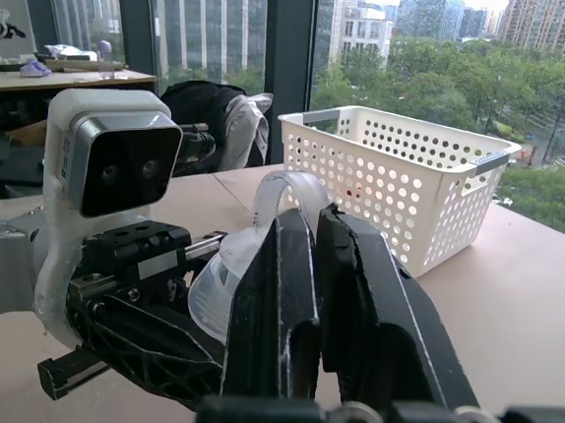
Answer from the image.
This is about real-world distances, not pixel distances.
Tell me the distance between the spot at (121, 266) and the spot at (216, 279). 5 cm.
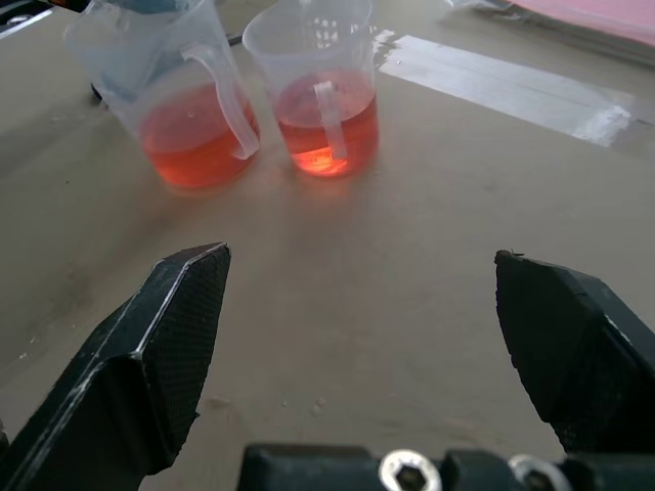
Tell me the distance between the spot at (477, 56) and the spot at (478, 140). 10 cm.
